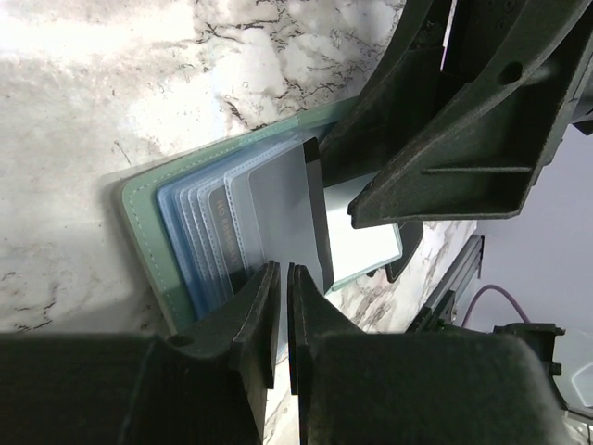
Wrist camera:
How far from the camera would you say point (574, 377) is?
Answer: 35.2 centimetres
How far off is point (197, 23) from whoever took this picture?
Answer: 12.9 centimetres
Is point (0, 161) less than 4 centimetres out from the lens?
Answer: no
point (525, 324) further from lens than point (273, 133)
Answer: yes
Give the depth of point (355, 71) relative to the camera.
Answer: 22.4 centimetres
what depth is point (557, 58) at
Answer: 13.4 centimetres
Work out how far point (0, 161) is from point (574, 377).
Answer: 46.2 centimetres
